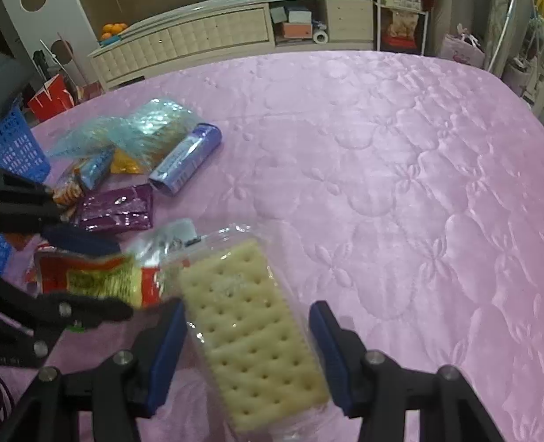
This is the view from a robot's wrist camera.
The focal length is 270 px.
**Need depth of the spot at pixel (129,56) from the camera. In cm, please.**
Roughly 125.3 cm.

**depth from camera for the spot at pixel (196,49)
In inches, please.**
Roughly 51.1 in.

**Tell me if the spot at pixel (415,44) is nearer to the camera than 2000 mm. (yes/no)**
Yes.

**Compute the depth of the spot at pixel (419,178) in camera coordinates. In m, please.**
Roughly 0.215 m.

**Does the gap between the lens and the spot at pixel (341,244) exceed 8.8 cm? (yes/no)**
Yes.

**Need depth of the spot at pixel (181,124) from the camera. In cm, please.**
Roughly 24.2 cm.

